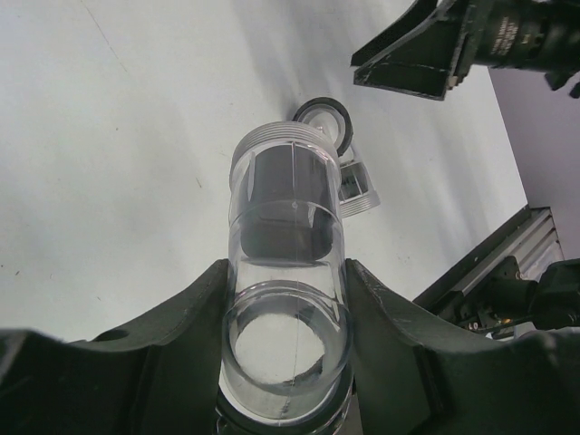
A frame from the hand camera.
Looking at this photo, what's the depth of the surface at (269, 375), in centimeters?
~11.0 cm
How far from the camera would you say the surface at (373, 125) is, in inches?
~18.6 in
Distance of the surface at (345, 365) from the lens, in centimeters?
~11.7 cm
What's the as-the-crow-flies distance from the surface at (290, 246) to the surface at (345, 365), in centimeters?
~4.4 cm
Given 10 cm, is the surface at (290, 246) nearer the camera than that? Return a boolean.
false
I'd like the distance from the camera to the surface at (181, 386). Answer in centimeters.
~7.5 cm
